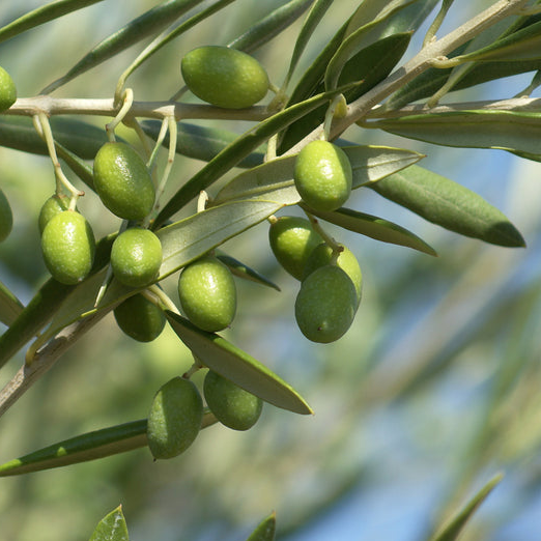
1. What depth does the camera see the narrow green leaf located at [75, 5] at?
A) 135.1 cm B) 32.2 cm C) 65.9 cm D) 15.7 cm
B
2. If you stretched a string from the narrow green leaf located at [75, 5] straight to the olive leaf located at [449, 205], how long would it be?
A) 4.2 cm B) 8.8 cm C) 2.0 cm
B
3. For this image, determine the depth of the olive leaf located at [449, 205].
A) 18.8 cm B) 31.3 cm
B
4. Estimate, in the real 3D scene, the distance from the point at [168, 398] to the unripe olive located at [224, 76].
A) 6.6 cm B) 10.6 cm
A
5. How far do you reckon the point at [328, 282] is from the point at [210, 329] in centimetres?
2.4 cm
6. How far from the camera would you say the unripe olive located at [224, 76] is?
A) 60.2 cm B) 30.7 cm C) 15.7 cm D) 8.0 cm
B
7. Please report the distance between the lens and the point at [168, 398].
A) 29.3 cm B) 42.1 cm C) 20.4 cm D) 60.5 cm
A
